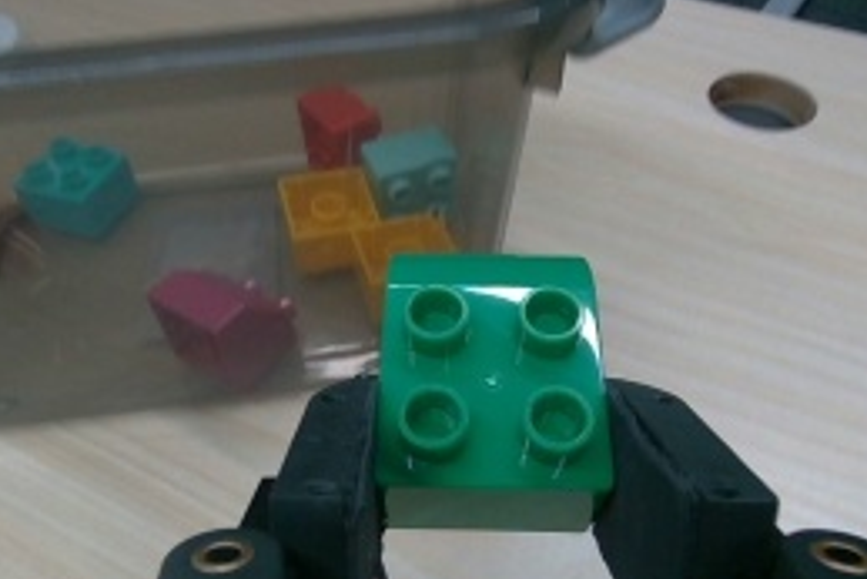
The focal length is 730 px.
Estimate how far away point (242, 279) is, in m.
0.193
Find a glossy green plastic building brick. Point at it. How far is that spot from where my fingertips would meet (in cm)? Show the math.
Where the fingertips would meet: pixel (484, 430), depth ≈ 11.2 cm
Glossy green plastic building brick: pixel (490, 393), depth ≈ 10.0 cm
Ahead = object depth - fingertip depth = 10.0 - 11.2 = -1.2 cm
Right of the fingertips ≈ 0.0 cm
Down from the fingertips ≈ -0.6 cm
Total distance = √(ahead² + right² + down²) = √((-1.2)² + 0.0² + (-0.6)²) = 1.3 cm
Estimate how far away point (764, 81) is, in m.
0.361
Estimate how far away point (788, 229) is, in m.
0.291
